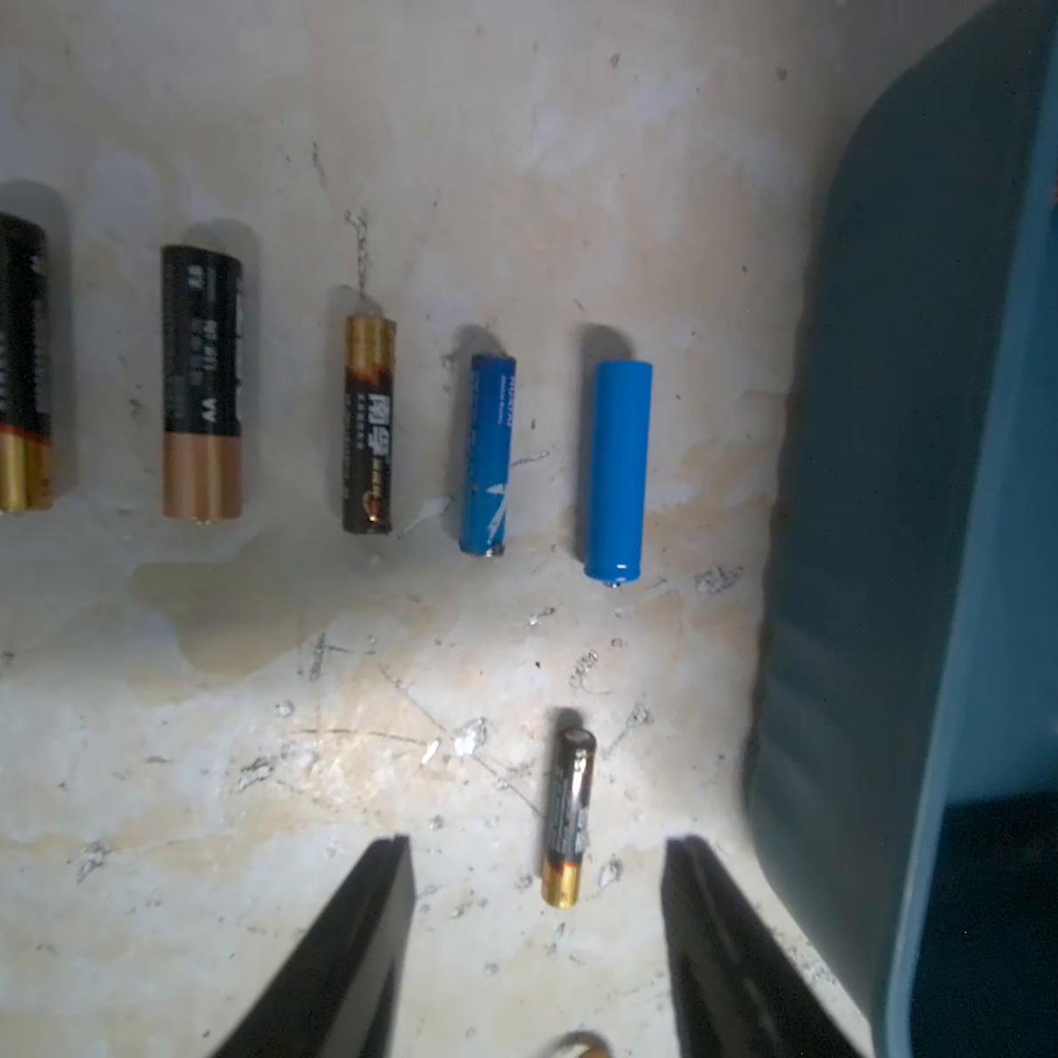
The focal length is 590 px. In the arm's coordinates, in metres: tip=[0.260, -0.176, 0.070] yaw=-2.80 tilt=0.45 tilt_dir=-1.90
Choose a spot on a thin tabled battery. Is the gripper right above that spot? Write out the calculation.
Thin tabled battery: pixel (200, 273)
Spot straight below the gripper: (489, 716)
Error right in the picture ≈ -0.055 m
Error up in the picture ≈ 0.093 m
Picture right, in the arm's axes = (cos(yaw), sin(yaw)) = (cos(-2.80), sin(-2.80)) = (-0.942, -0.335)
Picture up, in the arm's axes = (-sin(yaw), cos(yaw)) = (0.335, -0.942)
Move = error right × picture right + error up × picture up = -0.055 × (-0.942, -0.335) + 0.093 × (0.335, -0.942) = (0.083, -0.069) m
New position = tip + move = (0.260, -0.176) + (0.083, -0.069) = (0.343, -0.245) m
Length of the move = √(0.083² + (-0.069)²) = 0.108 m
Lined up (within 0.02 m)? 0.108 ≥ 0.02, so no
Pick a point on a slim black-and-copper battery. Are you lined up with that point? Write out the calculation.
Slim black-and-copper battery: pixel (577, 747)
Spot straight below the gripper: (489, 716)
Error right in the picture ≈ 0.021 m
Error up in the picture ≈ -0.007 m
Picture right, in the arm's axes = (cos(yaw), sin(yaw)) = (cos(-2.80), sin(-2.80)) = (-0.942, -0.335)
Picture up, in the arm's axes = (-sin(yaw), cos(yaw)) = (0.335, -0.942)
Move = error right × picture right + error up × picture up = 0.021 × (-0.942, -0.335) + (-0.007) × (0.335, -0.942) = (-0.022, 0.000) m
New position = tip + move = (0.260, -0.176) + (-0.022, 0.000) = (0.238, -0.176) m
Length of the move = √((-0.022)² + 0.000²) = 0.022 m
Lined up (within 0.02 m)? 0.022 ≥ 0.02, so no
